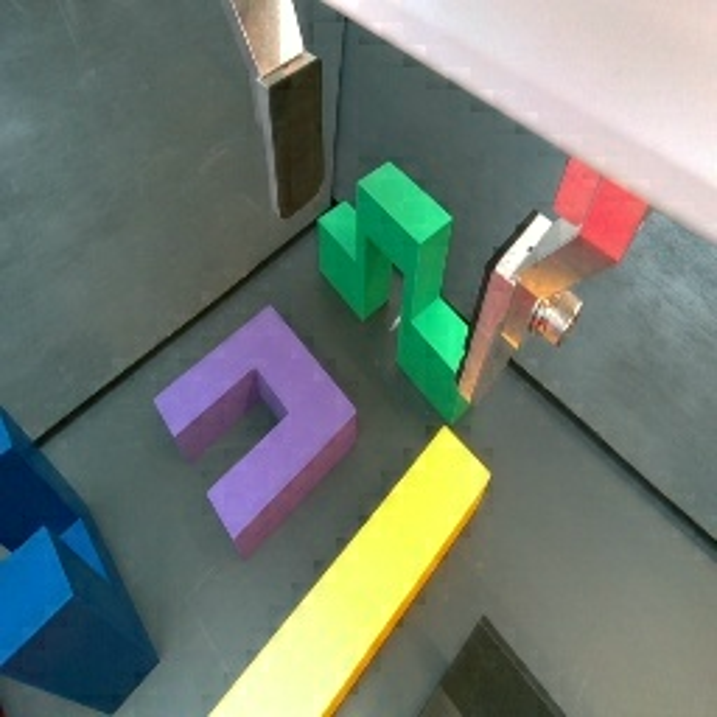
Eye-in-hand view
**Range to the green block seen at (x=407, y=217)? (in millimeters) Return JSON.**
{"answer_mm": 280}

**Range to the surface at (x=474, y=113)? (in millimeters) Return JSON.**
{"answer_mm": 359}

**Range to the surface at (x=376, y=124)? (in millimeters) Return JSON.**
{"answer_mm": 413}

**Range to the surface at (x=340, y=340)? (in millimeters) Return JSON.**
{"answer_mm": 362}

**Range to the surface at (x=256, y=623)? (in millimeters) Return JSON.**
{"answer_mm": 262}

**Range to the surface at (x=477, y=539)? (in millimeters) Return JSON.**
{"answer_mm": 286}

